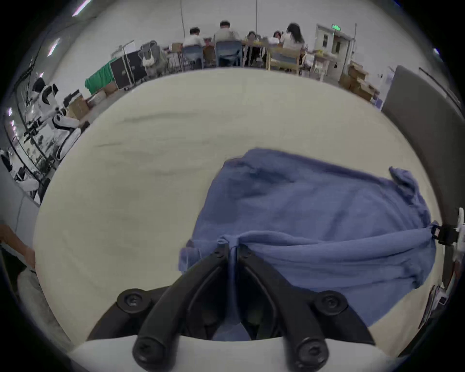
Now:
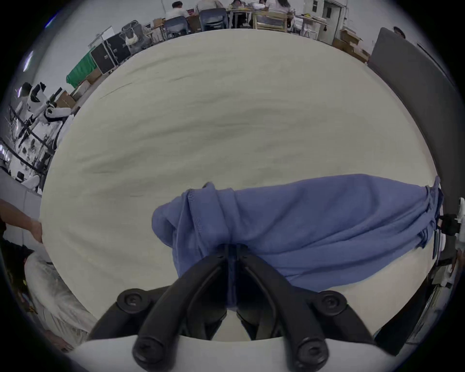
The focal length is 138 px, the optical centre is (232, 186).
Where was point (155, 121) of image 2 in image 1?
[128, 265]
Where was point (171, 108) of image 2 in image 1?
[145, 252]
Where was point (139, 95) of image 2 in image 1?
[114, 187]
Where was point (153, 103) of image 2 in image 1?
[125, 222]
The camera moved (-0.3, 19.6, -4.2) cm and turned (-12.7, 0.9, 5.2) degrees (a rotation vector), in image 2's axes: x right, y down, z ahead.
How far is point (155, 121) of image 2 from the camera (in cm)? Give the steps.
Match in image 1: (128, 265)
Lens distortion: too large to triangulate
Depth ≈ 19.1 cm
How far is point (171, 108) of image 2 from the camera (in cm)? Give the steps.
Match in image 1: (145, 252)
Lens distortion: too large to triangulate
Depth ≈ 19.8 cm
